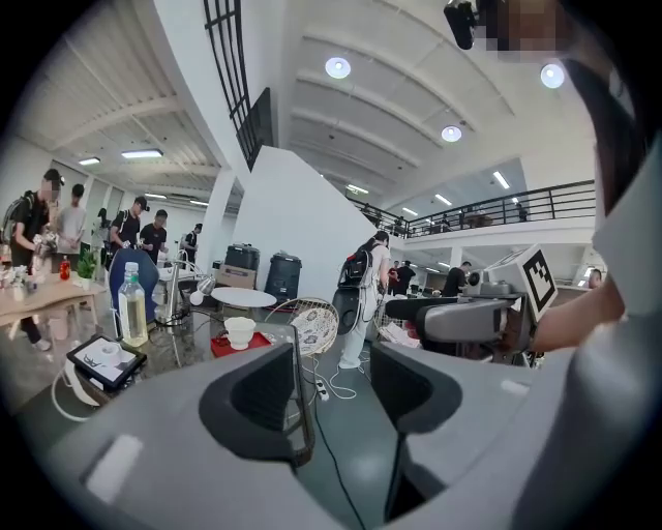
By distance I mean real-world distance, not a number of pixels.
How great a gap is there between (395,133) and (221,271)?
627.0 cm

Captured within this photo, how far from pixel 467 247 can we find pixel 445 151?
355.7cm

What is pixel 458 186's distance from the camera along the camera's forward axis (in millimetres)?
4528

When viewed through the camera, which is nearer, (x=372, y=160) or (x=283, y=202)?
(x=283, y=202)

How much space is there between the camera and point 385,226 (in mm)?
5621

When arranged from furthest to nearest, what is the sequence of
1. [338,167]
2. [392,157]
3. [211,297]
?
1. [338,167]
2. [392,157]
3. [211,297]

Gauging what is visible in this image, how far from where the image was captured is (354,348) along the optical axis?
57.46 inches

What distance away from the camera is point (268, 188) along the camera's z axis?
3196mm

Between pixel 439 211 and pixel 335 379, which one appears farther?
pixel 439 211

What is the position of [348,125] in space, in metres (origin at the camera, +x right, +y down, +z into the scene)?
(0.494, -4.605, 4.116)

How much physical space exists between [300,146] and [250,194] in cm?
373.7

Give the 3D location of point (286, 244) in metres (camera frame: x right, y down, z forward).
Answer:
(-1.018, -0.452, 3.289)

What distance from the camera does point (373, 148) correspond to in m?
4.835

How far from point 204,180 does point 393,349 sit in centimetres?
505.7

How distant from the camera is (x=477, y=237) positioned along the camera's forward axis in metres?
3.246

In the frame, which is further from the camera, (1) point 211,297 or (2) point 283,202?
(2) point 283,202

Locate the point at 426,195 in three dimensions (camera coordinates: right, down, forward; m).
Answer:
(3.912, -2.954, 5.648)

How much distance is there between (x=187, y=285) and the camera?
1.036m

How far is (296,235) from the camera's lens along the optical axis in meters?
3.350

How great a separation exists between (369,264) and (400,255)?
508.2cm

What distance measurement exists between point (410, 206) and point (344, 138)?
435.1 centimetres

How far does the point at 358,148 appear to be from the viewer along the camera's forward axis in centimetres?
497.9

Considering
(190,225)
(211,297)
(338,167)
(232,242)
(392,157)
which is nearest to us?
(211,297)
